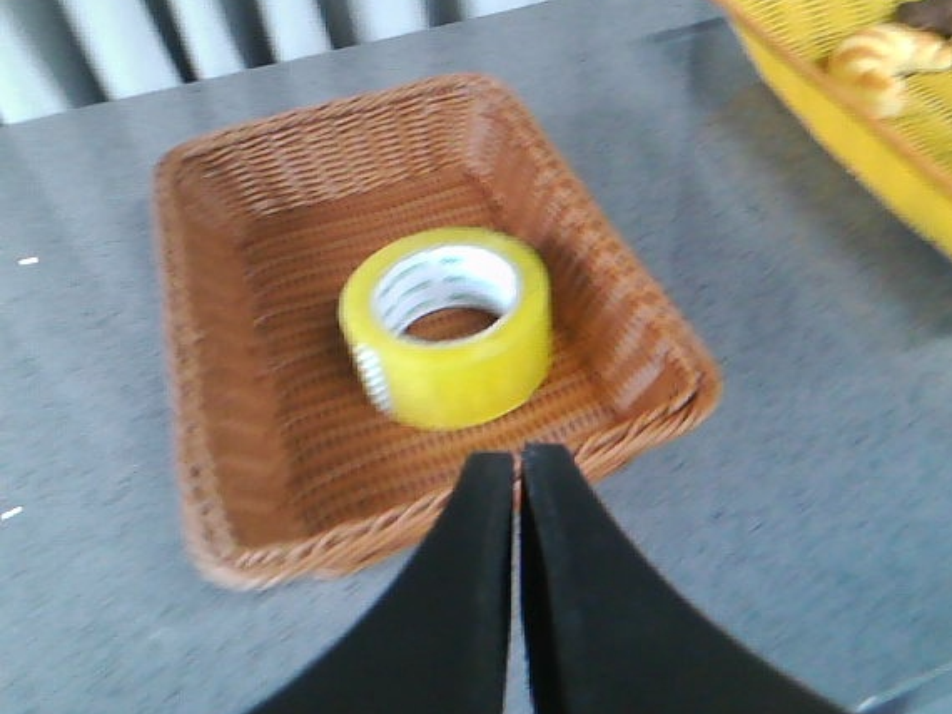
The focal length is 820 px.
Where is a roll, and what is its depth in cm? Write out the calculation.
Pixel: (455, 383)
Opposite edges: (341, 328), (550, 328)
Size in pixels = 550 − 341 = 209 px
Physical size ≈ 10.8 cm
Depth = focal length × physical size ÷ size in pixels = 820 × 10.8 ÷ 209 = 42.4 cm
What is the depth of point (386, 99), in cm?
56.3
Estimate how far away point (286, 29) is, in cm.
73.2
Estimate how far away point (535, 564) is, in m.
0.090
